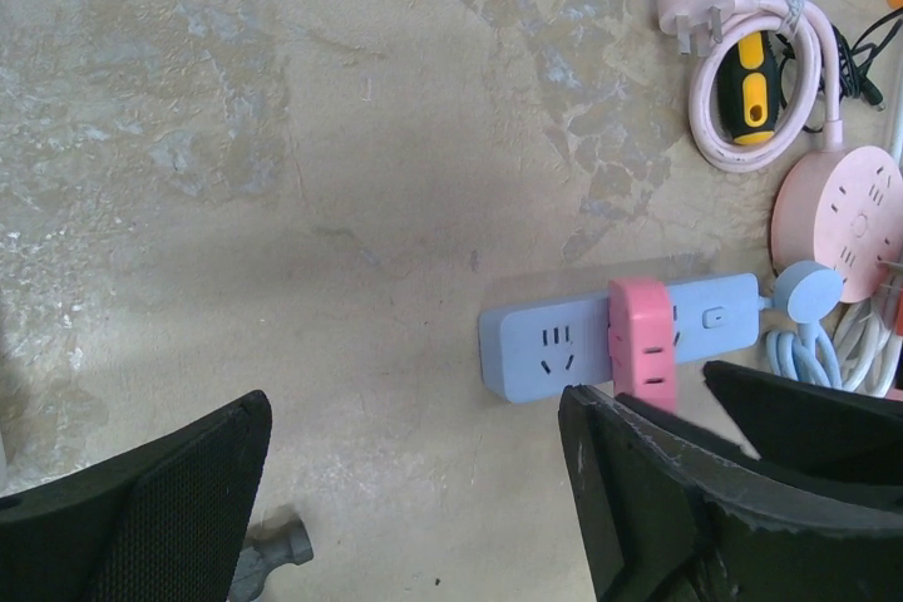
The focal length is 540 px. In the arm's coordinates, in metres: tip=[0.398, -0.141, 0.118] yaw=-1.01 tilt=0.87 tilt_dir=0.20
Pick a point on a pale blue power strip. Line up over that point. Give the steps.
Pale blue power strip: at (544, 354)
Spot straight below the gripper: (343, 349)
Gap right in the image ~ 0.089 m
Gap up in the image ~ -0.003 m
Image right, in the arm's axes = (cos(yaw), sin(yaw)) = (cos(-1.01), sin(-1.01)) = (0.532, -0.847)
Image up, in the arm's axes = (-sin(yaw), cos(yaw)) = (0.847, 0.532)
Move = gap right * image right + gap up * image up = 0.089 * (0.532, -0.847) + (-0.003) * (0.847, 0.532) = (0.045, -0.077) m
Goal = tip + move = (0.398, -0.141) + (0.045, -0.077) = (0.443, -0.218) m
Length of the move = sqrt(0.045**2 + (-0.077)**2) = 0.089 m
Lined up to begin with (within 0.02 m)? 0.089 >= 0.02, so no
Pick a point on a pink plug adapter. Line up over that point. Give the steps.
Pink plug adapter: at (641, 306)
Spot straight below the gripper: (343, 349)
Gap right in the image ~ 0.122 m
Gap up in the image ~ 0.020 m
Image right, in the arm's axes = (cos(yaw), sin(yaw)) = (cos(-1.01), sin(-1.01)) = (0.532, -0.847)
Image up, in the arm's axes = (-sin(yaw), cos(yaw)) = (0.847, 0.532)
Move = gap right * image right + gap up * image up = 0.122 * (0.532, -0.847) + 0.020 * (0.847, 0.532) = (0.082, -0.093) m
Goal = tip + move = (0.398, -0.141) + (0.082, -0.093) = (0.480, -0.234) m
Length of the move = sqrt(0.082**2 + (-0.093)**2) = 0.124 m
Lined up to begin with (within 0.02 m)? 0.124 >= 0.02, so no
